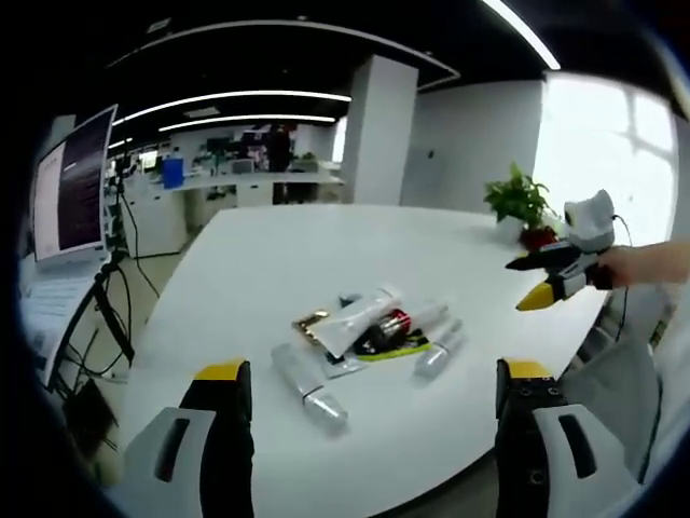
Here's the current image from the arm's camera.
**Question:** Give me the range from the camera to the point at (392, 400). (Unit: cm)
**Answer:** 23.8cm

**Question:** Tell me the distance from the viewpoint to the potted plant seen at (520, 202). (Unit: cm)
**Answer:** 84.3cm

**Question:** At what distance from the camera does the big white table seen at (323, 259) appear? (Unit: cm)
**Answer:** 55.8cm

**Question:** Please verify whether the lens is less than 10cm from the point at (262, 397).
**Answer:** No

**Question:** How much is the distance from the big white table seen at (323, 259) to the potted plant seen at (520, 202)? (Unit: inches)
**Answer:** 35.3in

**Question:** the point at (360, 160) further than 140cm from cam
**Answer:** Yes

